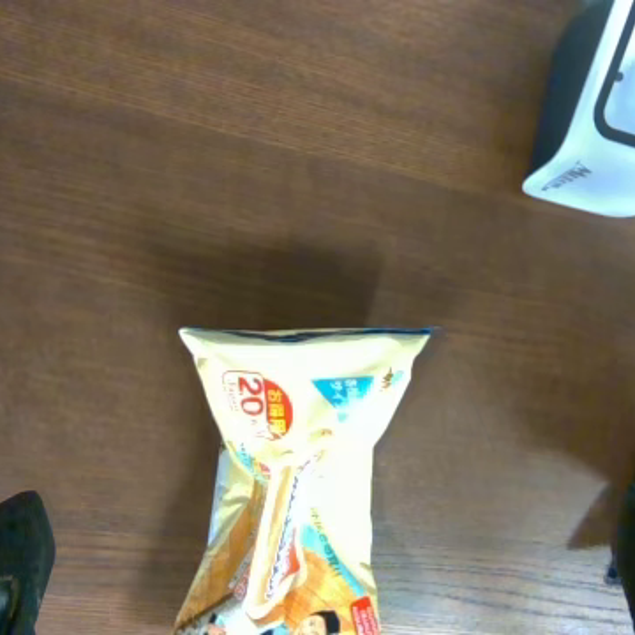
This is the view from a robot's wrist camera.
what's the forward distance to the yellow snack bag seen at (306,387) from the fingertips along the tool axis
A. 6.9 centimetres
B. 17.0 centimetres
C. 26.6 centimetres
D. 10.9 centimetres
B. 17.0 centimetres
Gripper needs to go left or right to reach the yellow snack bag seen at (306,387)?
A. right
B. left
B. left
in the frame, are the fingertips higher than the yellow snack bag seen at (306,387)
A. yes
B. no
B. no
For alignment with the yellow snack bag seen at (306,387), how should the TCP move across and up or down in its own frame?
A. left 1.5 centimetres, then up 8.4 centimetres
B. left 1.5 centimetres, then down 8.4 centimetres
B. left 1.5 centimetres, then down 8.4 centimetres
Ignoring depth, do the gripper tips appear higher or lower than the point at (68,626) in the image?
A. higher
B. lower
A. higher
